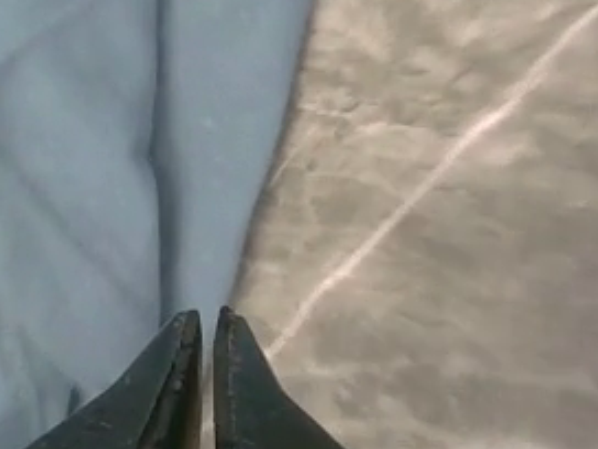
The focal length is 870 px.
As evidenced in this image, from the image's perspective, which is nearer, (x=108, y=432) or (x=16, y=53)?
(x=108, y=432)

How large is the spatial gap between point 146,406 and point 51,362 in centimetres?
15.4

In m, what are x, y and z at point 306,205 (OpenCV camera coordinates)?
(0.002, -0.005, 0.240)

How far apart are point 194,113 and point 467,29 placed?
0.077 meters

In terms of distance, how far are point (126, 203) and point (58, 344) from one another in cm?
4.5

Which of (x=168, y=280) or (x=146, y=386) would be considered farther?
(x=168, y=280)

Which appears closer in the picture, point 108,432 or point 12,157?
point 108,432

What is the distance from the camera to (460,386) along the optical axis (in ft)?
0.808

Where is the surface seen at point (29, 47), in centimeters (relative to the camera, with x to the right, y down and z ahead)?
(-7.4, -4.9, 23.4)

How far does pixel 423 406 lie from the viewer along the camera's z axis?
247 mm

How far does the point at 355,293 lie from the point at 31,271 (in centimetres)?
9.1

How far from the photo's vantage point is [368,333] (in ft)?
0.801

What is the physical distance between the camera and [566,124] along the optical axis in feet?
0.786

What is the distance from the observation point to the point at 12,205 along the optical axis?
0.780ft

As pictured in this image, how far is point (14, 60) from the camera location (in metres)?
0.234

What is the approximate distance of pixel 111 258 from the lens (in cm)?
24.0

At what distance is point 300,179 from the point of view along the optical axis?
0.239 meters

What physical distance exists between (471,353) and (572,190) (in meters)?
0.053

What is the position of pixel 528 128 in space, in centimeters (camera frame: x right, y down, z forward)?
(6.2, -2.6, 24.0)

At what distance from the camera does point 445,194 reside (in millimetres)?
241

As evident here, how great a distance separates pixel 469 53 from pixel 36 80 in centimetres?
11.9
